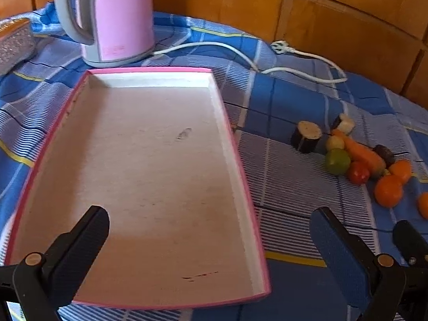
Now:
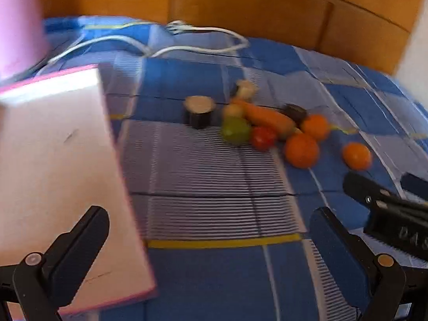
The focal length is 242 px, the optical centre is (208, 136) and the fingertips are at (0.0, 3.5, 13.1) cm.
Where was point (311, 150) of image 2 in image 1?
[396, 192]
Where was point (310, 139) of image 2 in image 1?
[397, 182]
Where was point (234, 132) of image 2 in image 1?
[336, 162]
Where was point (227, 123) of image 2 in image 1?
[332, 153]
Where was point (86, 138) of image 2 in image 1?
[200, 138]
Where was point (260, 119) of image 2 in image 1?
[358, 155]
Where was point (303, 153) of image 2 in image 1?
[390, 194]
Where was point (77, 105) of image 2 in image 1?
[189, 104]
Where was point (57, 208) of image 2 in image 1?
[162, 201]
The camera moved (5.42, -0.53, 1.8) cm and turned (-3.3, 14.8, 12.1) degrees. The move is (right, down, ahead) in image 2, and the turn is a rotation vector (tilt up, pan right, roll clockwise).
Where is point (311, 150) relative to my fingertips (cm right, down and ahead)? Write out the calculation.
Match in image 1: (396, 192)
Lens distortion: too large to triangulate
Depth ≈ 25.1 cm
Right of the camera ≈ 11.4 cm
Down from the camera ≈ 1.5 cm
Offset = (right, down, depth) - fingertips = (11.4, 1.5, 25.1) - (0.0, 3.5, 13.1) = (11.4, -2.0, 12.0) cm
If I closed now, would that point be between the fingertips? no
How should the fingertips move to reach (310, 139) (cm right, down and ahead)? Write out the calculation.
Match in image 1: (397, 182)
Lens distortion: too large to triangulate
Depth ≈ 25.8 cm
Right of the camera ≈ 11.6 cm
Down from the camera ≈ 0.3 cm
Offset = (right, down, depth) - fingertips = (11.6, 0.3, 25.8) - (0.0, 3.5, 13.1) = (11.6, -3.2, 12.7) cm
If I closed now, would that point be between the fingertips? no
